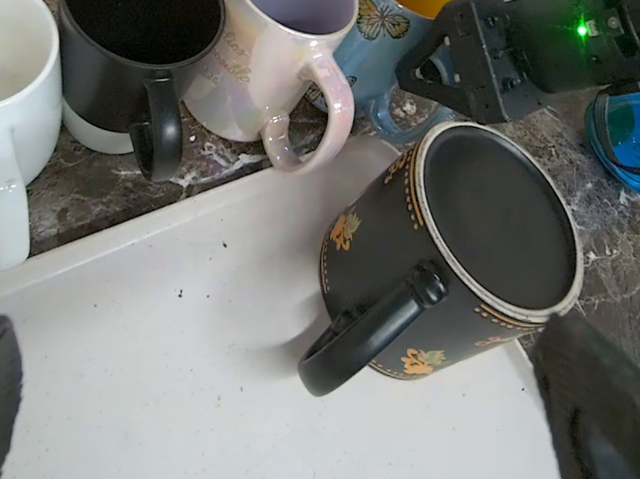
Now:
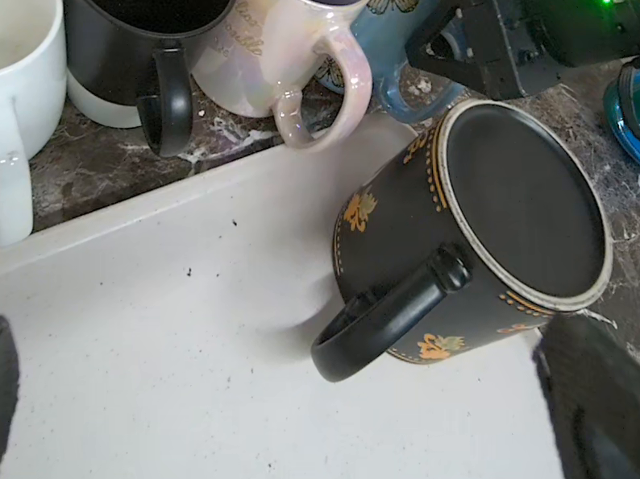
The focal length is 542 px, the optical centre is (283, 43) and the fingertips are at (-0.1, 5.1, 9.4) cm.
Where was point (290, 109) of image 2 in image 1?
[278, 133]
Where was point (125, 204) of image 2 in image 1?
[118, 228]
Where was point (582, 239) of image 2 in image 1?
[554, 255]
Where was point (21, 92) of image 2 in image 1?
[19, 122]
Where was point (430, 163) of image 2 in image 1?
[408, 183]
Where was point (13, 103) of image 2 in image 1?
[11, 133]
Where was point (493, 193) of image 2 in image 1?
[469, 211]
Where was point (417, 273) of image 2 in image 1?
[396, 289]
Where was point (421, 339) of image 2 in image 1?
[404, 354]
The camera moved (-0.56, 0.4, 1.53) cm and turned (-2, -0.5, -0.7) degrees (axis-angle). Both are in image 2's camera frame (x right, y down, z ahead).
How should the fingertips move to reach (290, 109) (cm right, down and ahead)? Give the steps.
Same point in image 1: (278, 133)
Lens distortion: small
Without the rotation = (278, 133) rotated by (2, 0.5, 0.7) degrees = (282, 114)
Disparity in x = 282 - 290 = -8 px, too small to triangulate
Depth by eye: about 34.9 cm
Right of the camera: about 0.5 cm
Down from the camera: about 4.0 cm
From the fingertips = (right, down, depth) - fingertips = (0.5, 4.0, 34.9) - (-0.1, 5.1, 9.4) = (0.6, -1.1, 25.5) cm
Is that point where the fingertips would close? no
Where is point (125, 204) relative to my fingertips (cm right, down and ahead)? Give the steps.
Same point in image 1: (118, 228)
Lens distortion: small
Without the rotation = (118, 228) rotated by (2, 0.5, 0.7) degrees = (123, 205)
Disparity in x = 123 - 125 = -2 px, too small to triangulate
Depth by eye: about 28.5 cm
Right of the camera: about -8.3 cm
Down from the camera: about 7.9 cm
From the fingertips = (right, down, depth) - fingertips = (-8.3, 7.9, 28.5) - (-0.1, 5.1, 9.4) = (-8.2, 2.8, 19.1) cm
Is that point where the fingertips would close? no
